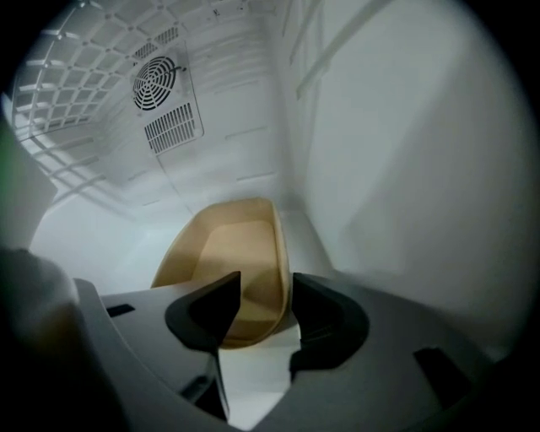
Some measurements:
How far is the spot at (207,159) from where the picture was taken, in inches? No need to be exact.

The camera is 6 in from the spot at (207,159).

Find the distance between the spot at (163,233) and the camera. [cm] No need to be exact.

Around 22 cm.

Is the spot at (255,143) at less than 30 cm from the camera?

Yes

